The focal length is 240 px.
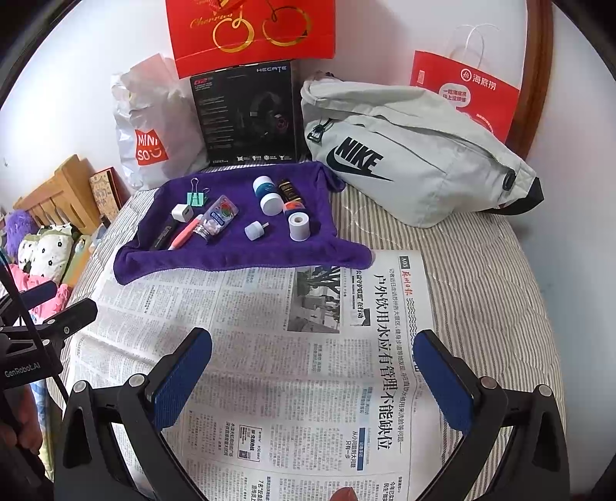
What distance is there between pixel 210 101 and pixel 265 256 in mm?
361

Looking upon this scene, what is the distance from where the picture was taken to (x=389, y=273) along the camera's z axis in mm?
305

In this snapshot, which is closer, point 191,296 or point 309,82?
point 191,296

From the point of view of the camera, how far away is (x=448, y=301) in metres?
0.28

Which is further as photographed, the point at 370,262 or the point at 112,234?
the point at 112,234

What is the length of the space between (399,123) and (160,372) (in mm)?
395

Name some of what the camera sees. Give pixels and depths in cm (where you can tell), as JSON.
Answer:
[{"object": "red paper bag", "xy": [466, 89], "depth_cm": 29.1}, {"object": "orange band", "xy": [294, 205]}]

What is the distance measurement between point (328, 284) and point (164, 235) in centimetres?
28.9

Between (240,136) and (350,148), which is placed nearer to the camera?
(350,148)

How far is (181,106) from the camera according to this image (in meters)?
0.36

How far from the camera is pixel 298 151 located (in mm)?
485

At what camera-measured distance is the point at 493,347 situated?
236 millimetres

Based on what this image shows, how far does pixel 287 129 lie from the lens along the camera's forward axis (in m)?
0.43

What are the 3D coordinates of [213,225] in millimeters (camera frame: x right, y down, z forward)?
(-154, -57, 340)

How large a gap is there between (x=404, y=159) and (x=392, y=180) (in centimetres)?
4.0

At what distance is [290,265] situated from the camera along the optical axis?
0.32 metres

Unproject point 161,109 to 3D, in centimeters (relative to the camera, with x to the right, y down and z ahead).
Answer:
(-29.5, -29.8, 31.8)

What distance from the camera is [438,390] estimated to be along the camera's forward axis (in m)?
0.08
